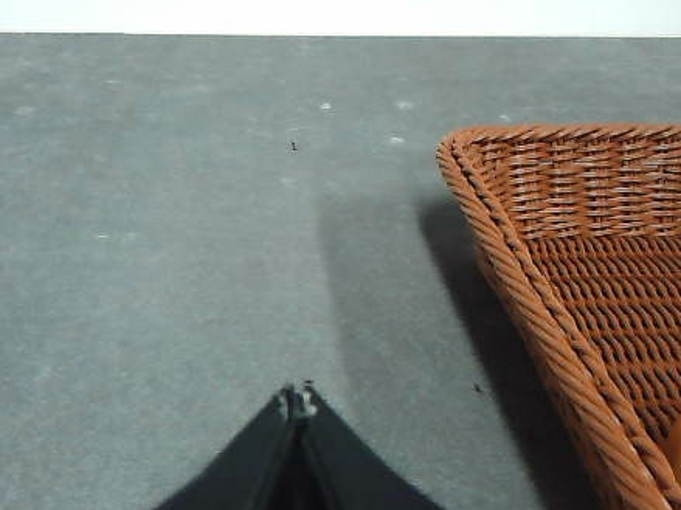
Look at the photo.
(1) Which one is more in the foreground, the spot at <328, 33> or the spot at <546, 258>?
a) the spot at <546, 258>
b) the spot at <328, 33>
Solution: a
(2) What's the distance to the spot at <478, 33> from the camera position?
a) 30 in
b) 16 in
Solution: a
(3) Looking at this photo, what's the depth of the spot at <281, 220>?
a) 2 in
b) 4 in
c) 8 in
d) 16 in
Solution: d
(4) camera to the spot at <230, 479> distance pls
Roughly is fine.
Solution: 4 in
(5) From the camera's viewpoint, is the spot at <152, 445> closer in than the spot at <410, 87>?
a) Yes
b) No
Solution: a
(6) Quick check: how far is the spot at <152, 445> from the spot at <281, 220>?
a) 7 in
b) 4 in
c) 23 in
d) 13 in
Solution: a
